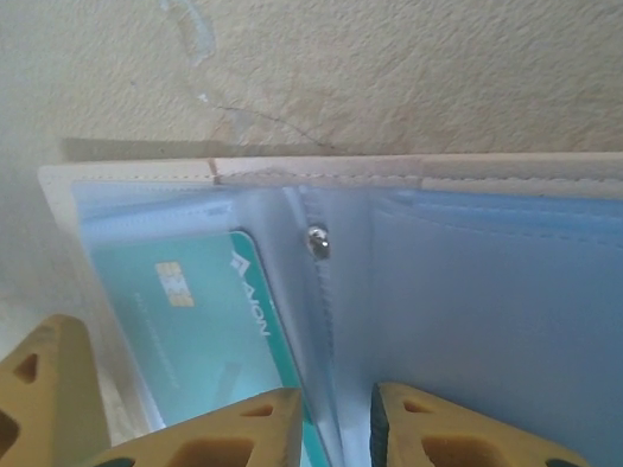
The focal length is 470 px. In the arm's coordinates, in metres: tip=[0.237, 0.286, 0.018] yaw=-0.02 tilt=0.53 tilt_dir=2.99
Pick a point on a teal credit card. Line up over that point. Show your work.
Teal credit card: at (190, 296)
Going straight down, the gripper lands at: (353, 389)
Offset right in the picture ≈ -0.036 m
Offset up in the picture ≈ 0.015 m
Picture right, in the arm's axes = (cos(yaw), sin(yaw)) = (cos(-0.02), sin(-0.02)) = (1.000, -0.020)
Picture up, in the arm's axes = (-sin(yaw), cos(yaw)) = (0.020, 1.000)
Move = offset right * picture right + offset up * picture up = -0.036 * (1.000, -0.020) + 0.015 * (0.020, 1.000) = (-0.036, 0.016) m
Target = tip + move = (0.237, 0.286) + (-0.036, 0.016) = (0.201, 0.302) m
Length of the move = sqrt((-0.036)^2 + 0.016^2) = 0.039 m
Lined up before the move (within 0.02 m)? 0.039 >= 0.02, so no
